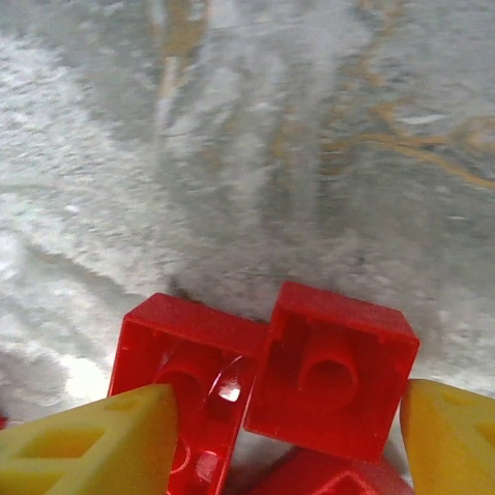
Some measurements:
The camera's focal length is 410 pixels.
end effector to the red cube lego at <307, 473> axial - 0.5 cm
TCP correction for the red cube lego at <307, 473> - Right: 0.5 cm / down: 3.3 cm
